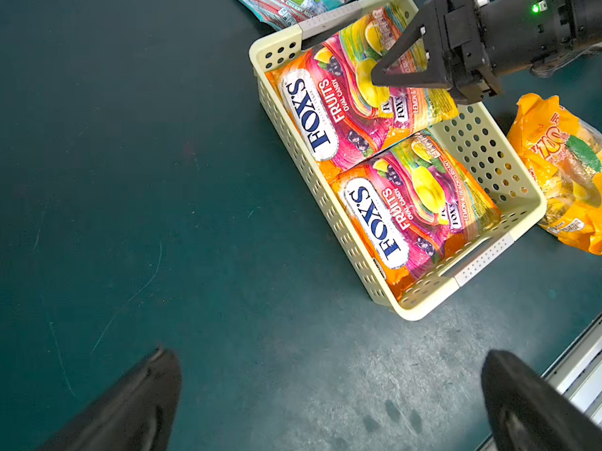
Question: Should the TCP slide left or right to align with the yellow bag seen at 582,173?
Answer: Right

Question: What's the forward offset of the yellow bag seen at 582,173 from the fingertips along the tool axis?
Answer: 11.9 in

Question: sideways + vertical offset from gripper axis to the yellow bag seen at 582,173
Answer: Right: 12.3 in and down: 3.2 in

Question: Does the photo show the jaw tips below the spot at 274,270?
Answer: Yes

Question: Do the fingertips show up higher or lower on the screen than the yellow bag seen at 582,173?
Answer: Lower

